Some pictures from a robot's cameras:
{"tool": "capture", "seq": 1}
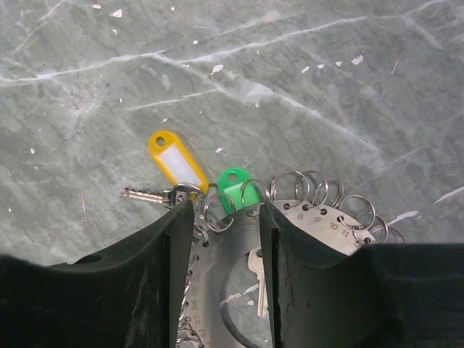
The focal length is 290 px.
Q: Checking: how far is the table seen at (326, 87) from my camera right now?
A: 6.7 inches
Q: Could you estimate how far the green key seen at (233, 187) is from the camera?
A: 7.0 inches
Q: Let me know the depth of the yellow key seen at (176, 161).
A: 7.0 inches
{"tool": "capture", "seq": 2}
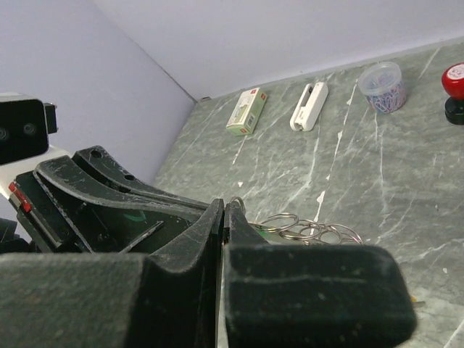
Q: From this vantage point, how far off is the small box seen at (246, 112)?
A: 24.6 inches
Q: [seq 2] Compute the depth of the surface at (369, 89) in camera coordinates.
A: 17.1 inches
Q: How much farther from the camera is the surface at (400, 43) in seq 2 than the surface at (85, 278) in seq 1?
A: 18.3 inches
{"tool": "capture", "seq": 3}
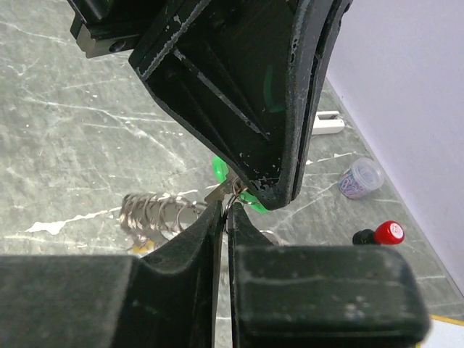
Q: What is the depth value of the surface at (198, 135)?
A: 4.8 inches
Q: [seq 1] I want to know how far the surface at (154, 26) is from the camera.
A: 6.6 inches
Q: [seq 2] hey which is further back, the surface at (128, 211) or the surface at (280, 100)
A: The surface at (280, 100)
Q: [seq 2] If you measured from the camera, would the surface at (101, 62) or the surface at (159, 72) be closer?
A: The surface at (101, 62)
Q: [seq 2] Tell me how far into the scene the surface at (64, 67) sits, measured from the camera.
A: 25.5 inches
